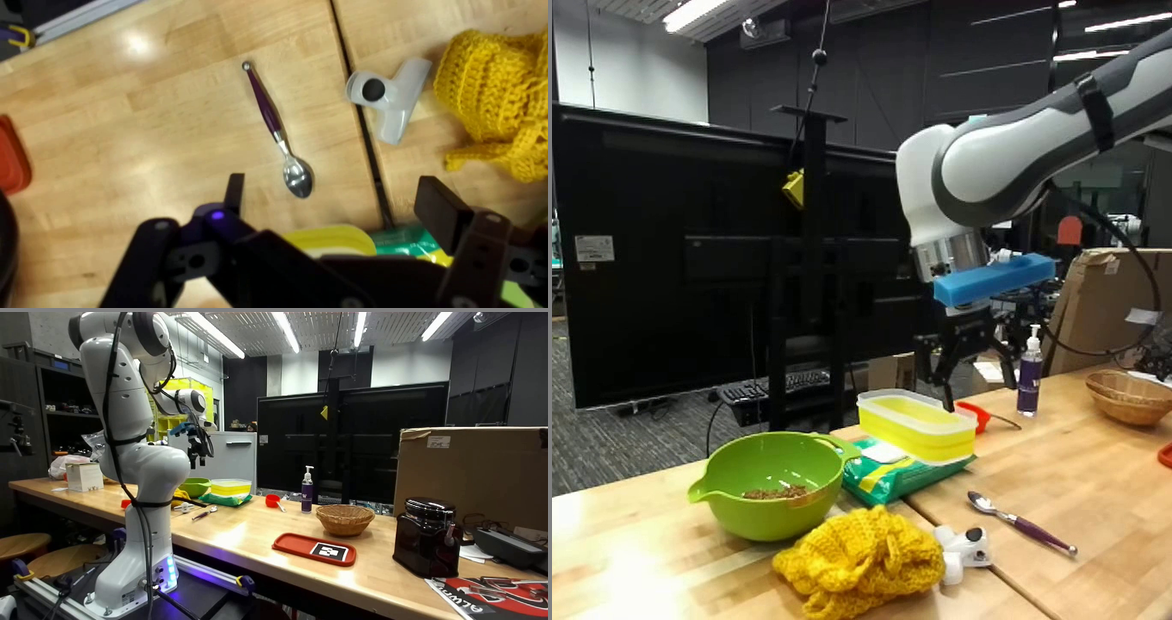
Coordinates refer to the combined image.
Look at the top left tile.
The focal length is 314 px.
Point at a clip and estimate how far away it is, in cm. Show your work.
Pixel: (398, 100)
Edges: (350, 77), (415, 105)
Span in the image = sqrt((415 - 350)**2 + (105 - 77)**2) = 71 px
True span ~ 7.0 cm
Depth = focal length * true span / span in the image = 314 * 7.0 / 71 = 31.0 cm
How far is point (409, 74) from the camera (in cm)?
30.4
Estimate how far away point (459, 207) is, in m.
0.13
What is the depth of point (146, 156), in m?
0.41
